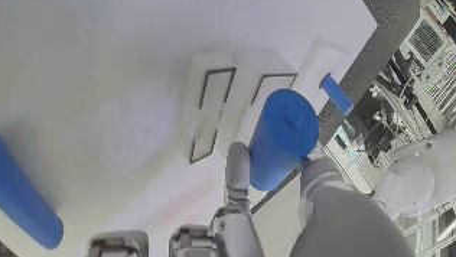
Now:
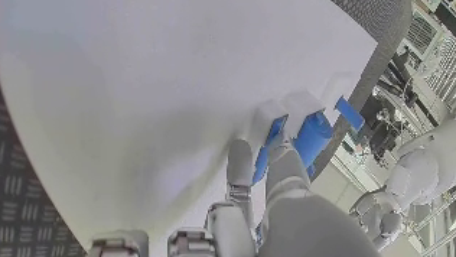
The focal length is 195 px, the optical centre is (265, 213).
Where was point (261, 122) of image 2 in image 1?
[196, 73]
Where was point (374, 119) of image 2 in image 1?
[371, 118]
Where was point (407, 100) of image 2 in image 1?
[406, 102]
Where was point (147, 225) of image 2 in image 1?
[56, 196]
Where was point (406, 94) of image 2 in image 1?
[405, 95]
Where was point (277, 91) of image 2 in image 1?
[224, 38]
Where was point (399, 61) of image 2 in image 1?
[401, 62]
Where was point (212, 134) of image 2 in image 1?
[122, 85]
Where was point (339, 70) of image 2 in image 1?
[325, 37]
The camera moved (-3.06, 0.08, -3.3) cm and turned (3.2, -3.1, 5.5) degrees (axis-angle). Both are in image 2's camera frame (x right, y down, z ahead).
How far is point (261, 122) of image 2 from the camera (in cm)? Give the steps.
In image 1: (196, 73)
Lens distortion: too large to triangulate
Estimated depth ≈ 11.7 cm
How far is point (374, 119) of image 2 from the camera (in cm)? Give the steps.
In image 1: (371, 118)
Lens distortion: too large to triangulate
Estimated depth ≈ 156.4 cm
